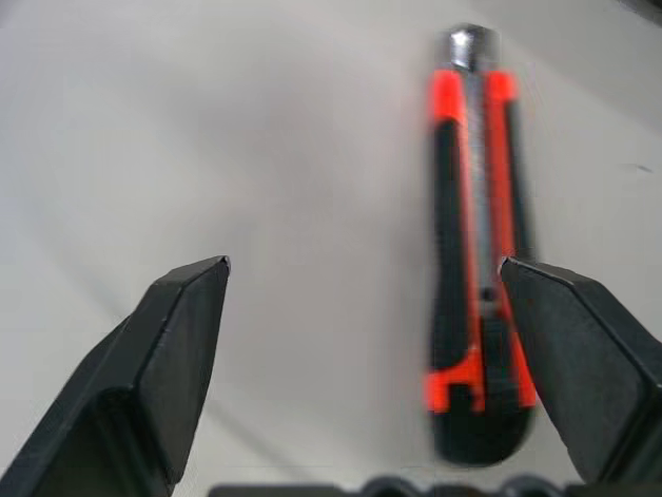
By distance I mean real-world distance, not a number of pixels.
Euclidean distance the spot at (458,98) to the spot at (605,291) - 4.0 in.
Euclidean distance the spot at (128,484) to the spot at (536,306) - 3.2 in.
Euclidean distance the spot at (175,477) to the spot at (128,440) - 0.6 in.
